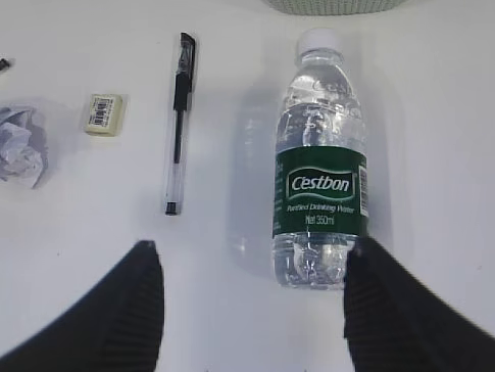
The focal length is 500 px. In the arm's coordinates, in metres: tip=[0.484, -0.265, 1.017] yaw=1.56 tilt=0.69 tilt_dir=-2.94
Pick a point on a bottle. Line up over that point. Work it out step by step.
Bottle: at (319, 205)
Going straight down, the gripper lands at: (297, 266)
Offset right in the picture ≈ 0.015 m
Offset up in the picture ≈ 0.034 m
Picture right, in the arm's axes = (cos(yaw), sin(yaw)) = (cos(1.56), sin(1.56)) = (0.011, 1.000)
Picture up, in the arm's axes = (-sin(yaw), cos(yaw)) = (-1.000, 0.011)
Move = offset right * picture right + offset up * picture up = 0.015 * (0.011, 1.000) + 0.034 * (-1.000, 0.011) = (-0.034, 0.015) m
New position = tip + move = (0.484, -0.265) + (-0.034, 0.015) = (0.450, -0.250) m
Distance to move = sqrt((-0.034)^2 + 0.015^2) = 0.037 m
Lined up already (within 0.02 m)? 0.037 >= 0.02, so no
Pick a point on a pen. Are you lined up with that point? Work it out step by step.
Pen: at (188, 44)
Going straight down, the gripper lands at: (297, 266)
Offset right in the picture ≈ -0.087 m
Offset up in the picture ≈ 0.177 m
Picture right, in the arm's axes = (cos(yaw), sin(yaw)) = (cos(1.56), sin(1.56)) = (0.011, 1.000)
Picture up, in the arm's axes = (-sin(yaw), cos(yaw)) = (-1.000, 0.011)
Move = offset right * picture right + offset up * picture up = -0.087 * (0.011, 1.000) + 0.177 * (-1.000, 0.011) = (-0.178, -0.085) m
New position = tip + move = (0.484, -0.265) + (-0.178, -0.085) = (0.306, -0.350) m
Distance to move = sqrt((-0.178)^2 + (-0.085)^2) = 0.197 m
Lined up (within 0.02 m)? 0.197 >= 0.02, so no
